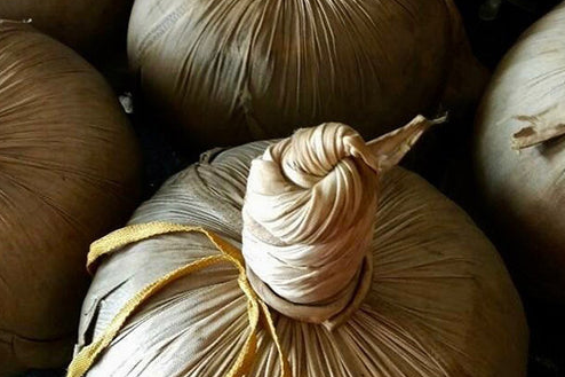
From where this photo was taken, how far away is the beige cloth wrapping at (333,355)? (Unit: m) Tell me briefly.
0.926 m.
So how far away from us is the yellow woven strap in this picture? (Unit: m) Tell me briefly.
Close to 0.962 m.
